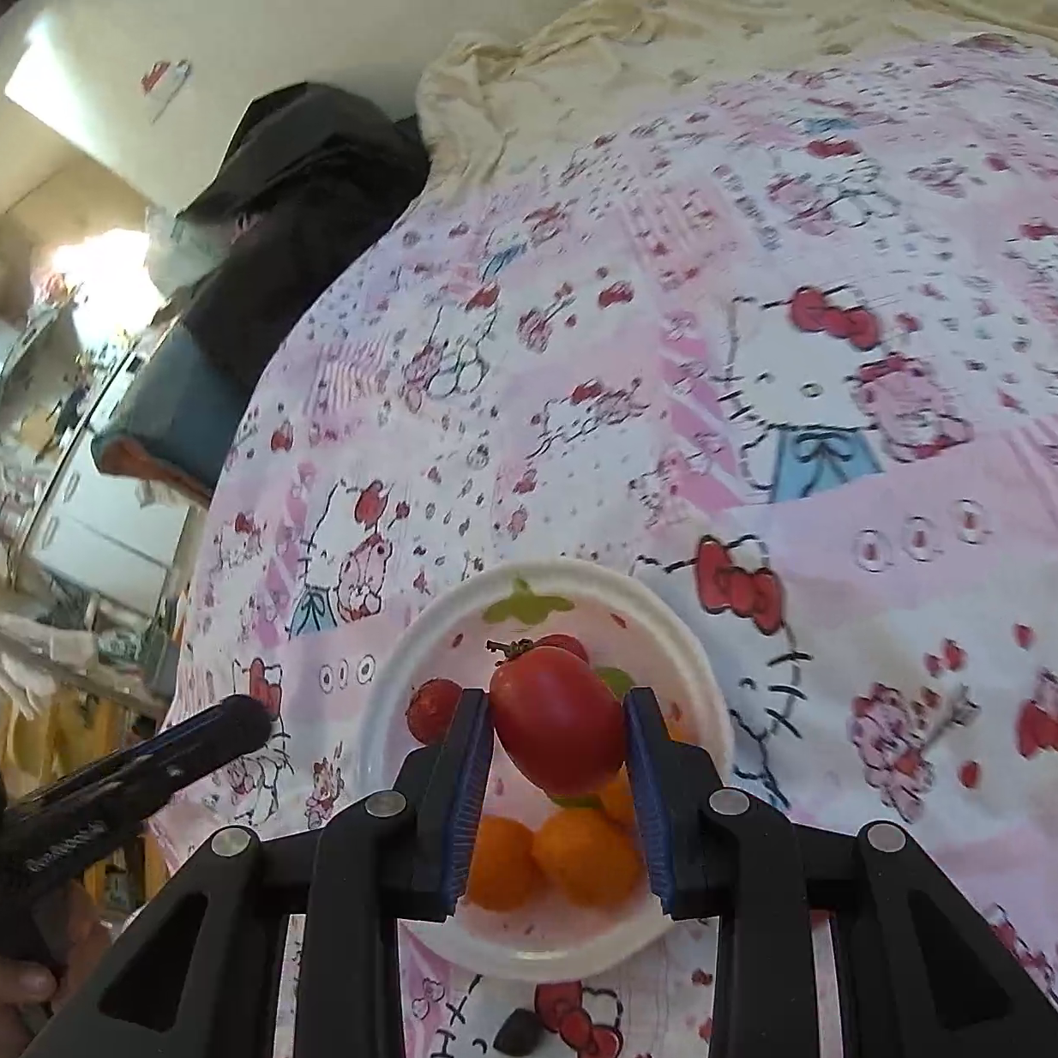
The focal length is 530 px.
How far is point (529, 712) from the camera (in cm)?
11.7
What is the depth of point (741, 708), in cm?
19.5
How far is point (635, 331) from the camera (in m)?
0.304
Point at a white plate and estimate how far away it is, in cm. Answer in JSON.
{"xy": [628, 628], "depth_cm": 23.0}
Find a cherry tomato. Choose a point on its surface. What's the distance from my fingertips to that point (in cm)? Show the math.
Where the fingertips would meet: at (561, 715), depth ≈ 12.9 cm
Cherry tomato: at (557, 718), depth ≈ 11.5 cm
Ahead = object depth − fingertip depth = 11.5 − 12.9 = -1.4 cm
Right of the fingertips ≈ -0.1 cm
Down from the fingertips ≈ -0.4 cm
Straight-line distance = √(ahead² + right² + down²) = √((-1.4)² + (-0.1)² + (-0.4)²) = 1.5 cm
